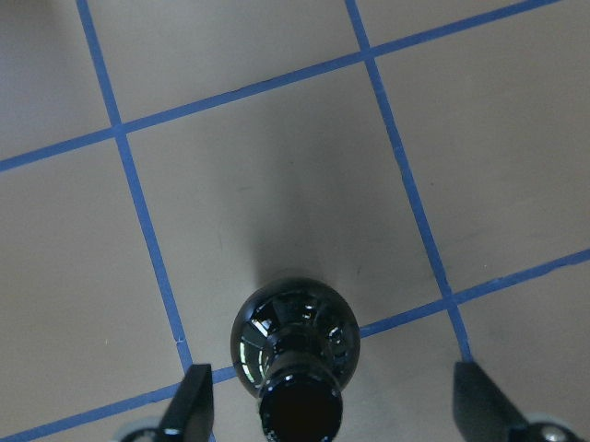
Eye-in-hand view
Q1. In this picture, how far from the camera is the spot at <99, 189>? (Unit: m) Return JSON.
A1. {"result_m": 0.388}

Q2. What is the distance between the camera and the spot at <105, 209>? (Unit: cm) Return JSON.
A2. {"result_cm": 38.7}

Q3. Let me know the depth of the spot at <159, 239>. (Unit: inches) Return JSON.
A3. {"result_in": 15.2}

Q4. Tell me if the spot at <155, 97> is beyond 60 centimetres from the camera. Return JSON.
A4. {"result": false}

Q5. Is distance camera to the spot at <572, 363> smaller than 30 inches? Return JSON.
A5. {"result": true}

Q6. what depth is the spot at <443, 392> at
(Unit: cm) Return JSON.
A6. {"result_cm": 38.5}

